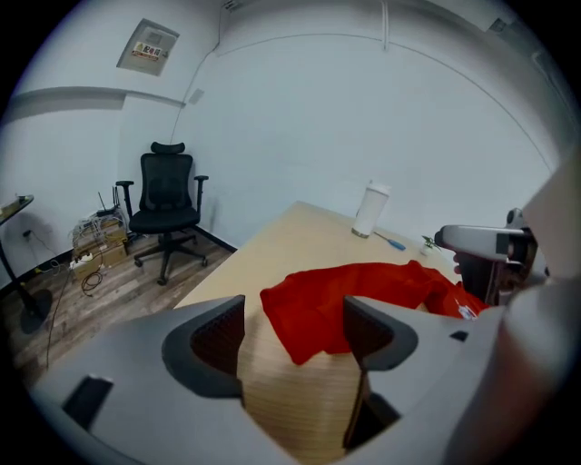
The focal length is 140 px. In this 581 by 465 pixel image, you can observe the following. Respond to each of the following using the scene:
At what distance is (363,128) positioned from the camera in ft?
2.147

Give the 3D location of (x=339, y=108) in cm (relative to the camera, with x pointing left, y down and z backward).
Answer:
(-28.6, -77.1, -65.8)

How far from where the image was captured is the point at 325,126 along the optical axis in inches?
28.64

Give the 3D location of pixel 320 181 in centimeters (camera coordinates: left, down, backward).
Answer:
(-17.5, -33.1, -85.0)

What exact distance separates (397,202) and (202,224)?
1.820 m

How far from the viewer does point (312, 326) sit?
4.85 inches

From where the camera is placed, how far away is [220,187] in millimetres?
1159

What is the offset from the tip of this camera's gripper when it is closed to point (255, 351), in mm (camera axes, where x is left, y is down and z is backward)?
(40, 49, 16)

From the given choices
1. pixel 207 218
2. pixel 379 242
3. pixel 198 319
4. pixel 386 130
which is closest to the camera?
pixel 198 319

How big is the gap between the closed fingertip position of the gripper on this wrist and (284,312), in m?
0.043

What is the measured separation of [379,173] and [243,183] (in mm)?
992

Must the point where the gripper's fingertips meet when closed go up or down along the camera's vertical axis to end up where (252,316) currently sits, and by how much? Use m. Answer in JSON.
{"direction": "down", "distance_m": 0.034}

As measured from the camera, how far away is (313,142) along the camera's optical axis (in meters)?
0.784

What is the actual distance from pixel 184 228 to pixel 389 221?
1.389 meters

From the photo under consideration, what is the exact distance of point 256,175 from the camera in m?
0.997

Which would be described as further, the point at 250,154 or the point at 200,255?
the point at 200,255

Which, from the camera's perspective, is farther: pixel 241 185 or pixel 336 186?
pixel 241 185

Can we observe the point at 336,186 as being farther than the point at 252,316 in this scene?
Yes

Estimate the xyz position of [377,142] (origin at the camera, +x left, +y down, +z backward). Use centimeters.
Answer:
(-49.9, -53.5, -65.3)

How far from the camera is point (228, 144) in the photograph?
99.5 cm

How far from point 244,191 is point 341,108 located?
92.6 centimetres

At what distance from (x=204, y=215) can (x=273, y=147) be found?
1.051 metres

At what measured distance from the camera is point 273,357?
92mm

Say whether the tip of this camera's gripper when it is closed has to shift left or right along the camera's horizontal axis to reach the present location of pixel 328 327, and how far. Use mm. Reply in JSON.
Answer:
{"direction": "right", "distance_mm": 30}

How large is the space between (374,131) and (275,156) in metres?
0.667

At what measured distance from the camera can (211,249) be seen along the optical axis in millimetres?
1297

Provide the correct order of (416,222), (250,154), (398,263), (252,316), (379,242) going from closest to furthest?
(252,316), (398,263), (379,242), (416,222), (250,154)
